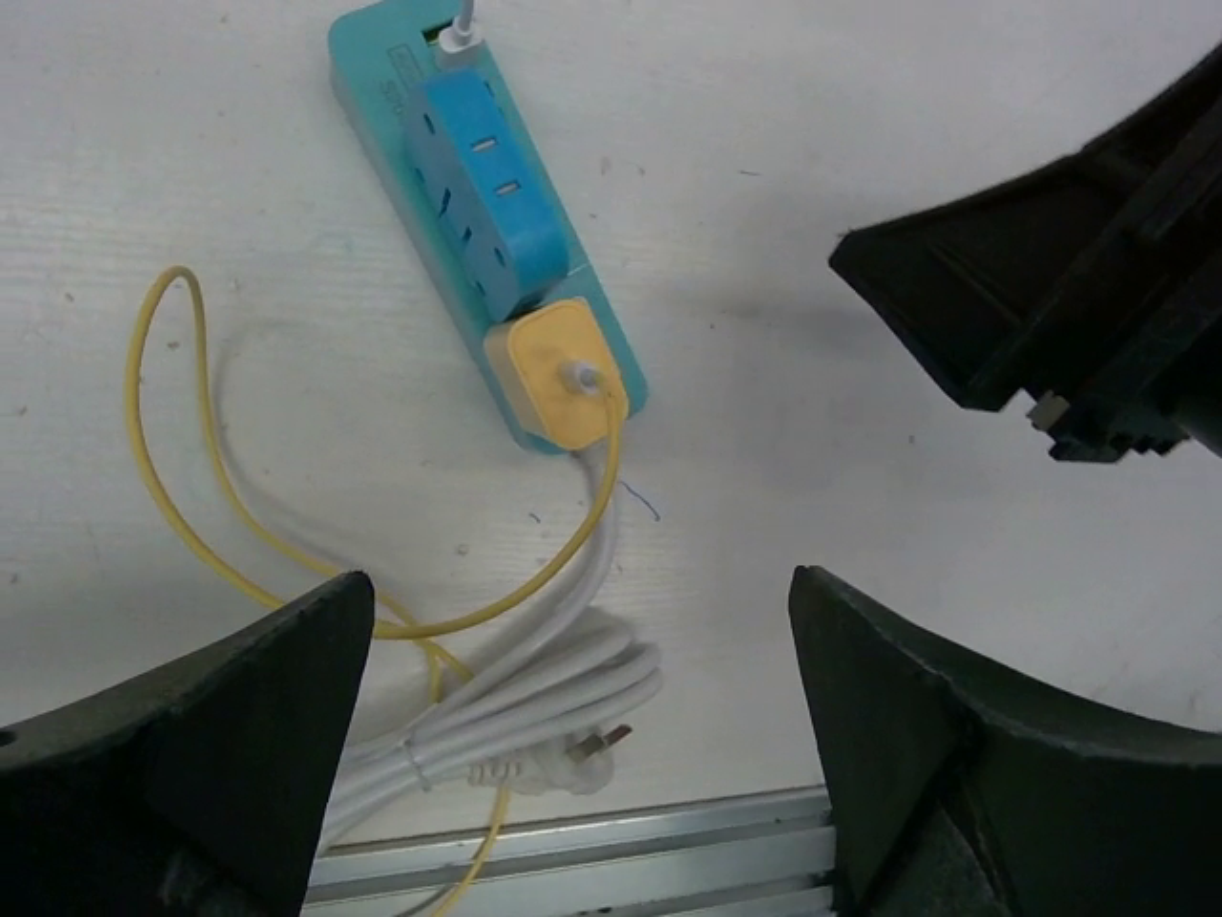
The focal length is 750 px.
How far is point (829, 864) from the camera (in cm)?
34.6
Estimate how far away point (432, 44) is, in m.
0.24
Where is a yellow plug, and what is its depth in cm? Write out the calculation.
Location: (545, 352)
Edge pixels: (529, 313), (591, 442)
Span in pixels = √((591 - 529)² + (442 - 313)²) = 143 px
Physical span ≈ 4.1 cm
Distance = focal length × physical span / span in pixels = 750 × 4.1 / 143 = 21.5 cm
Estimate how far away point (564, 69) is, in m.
0.29
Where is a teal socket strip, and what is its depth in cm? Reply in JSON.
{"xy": [384, 56], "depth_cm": 23.7}
